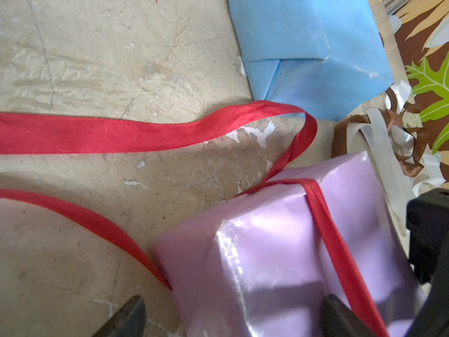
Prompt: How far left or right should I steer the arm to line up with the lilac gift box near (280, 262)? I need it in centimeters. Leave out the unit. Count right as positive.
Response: +1.8

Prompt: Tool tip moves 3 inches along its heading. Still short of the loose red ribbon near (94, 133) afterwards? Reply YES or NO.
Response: NO.

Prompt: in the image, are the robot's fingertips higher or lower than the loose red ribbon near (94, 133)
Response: Lower.

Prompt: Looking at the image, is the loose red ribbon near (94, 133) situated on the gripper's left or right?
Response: left

